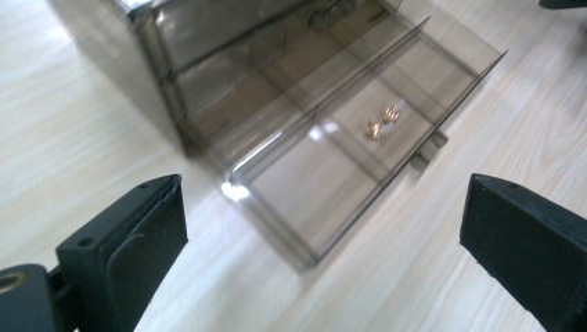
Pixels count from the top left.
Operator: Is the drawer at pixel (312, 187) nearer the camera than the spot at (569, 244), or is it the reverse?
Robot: spot at (569, 244)
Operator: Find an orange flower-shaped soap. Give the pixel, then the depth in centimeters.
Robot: no orange flower-shaped soap in this image
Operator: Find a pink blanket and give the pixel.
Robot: not found
